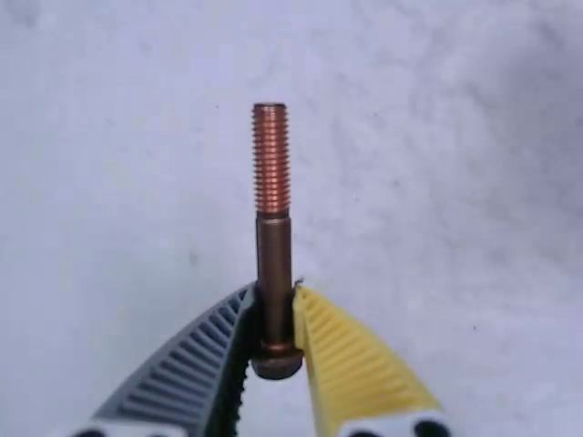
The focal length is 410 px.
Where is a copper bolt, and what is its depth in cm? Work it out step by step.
Position in the image: (271, 210)
Edges: (276, 104), (276, 378)
Apparent span = 378 − 104 = 274 px
Real span ≈ 7.4 cm
Depth = focal length × real span ÷ apparent span = 410 × 7.4 ÷ 274 = 11.1 cm
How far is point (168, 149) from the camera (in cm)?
22.2
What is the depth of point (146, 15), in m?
0.205
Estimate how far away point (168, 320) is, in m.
0.252
